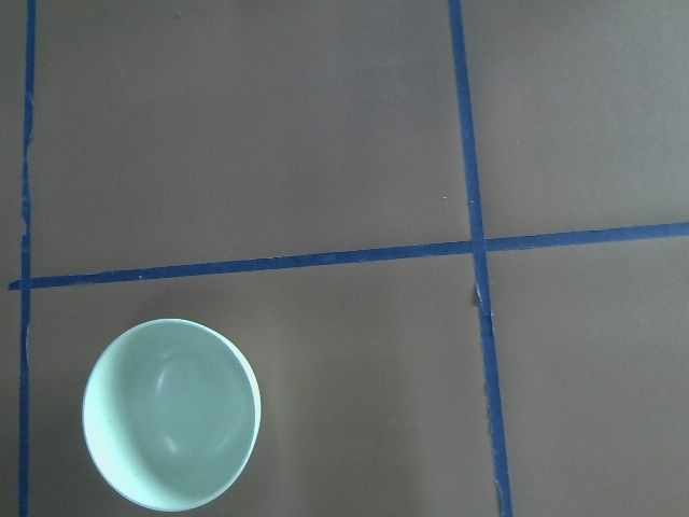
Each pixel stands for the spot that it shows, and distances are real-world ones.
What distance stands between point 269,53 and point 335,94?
0.072 m

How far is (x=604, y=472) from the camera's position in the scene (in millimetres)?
367

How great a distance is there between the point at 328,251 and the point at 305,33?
0.194 meters

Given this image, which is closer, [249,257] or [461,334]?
[461,334]

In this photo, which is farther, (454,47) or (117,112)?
(117,112)

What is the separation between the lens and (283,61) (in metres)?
0.437

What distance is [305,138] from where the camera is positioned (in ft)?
1.400

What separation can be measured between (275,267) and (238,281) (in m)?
0.034

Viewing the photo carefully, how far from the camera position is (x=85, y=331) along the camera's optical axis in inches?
17.19

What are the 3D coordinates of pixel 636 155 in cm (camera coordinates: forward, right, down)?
(38.8, 22.8, -7.9)

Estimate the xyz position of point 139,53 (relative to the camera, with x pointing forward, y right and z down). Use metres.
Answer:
(0.458, -0.190, -0.188)

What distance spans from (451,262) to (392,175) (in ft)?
0.285

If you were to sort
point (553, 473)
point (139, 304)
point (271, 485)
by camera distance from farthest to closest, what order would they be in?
point (139, 304) > point (271, 485) > point (553, 473)

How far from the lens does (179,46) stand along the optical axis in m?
0.453

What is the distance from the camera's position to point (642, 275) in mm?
378

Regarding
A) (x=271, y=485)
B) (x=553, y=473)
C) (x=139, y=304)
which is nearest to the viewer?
(x=553, y=473)

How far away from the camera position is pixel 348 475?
393mm

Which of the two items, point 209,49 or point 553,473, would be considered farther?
point 209,49

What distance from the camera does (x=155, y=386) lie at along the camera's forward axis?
415 mm

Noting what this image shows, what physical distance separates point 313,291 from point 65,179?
0.255 metres

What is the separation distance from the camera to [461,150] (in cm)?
40.7

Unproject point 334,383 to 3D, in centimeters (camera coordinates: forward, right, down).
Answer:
(40.2, -0.8, 10.3)

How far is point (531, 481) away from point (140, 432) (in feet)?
1.022
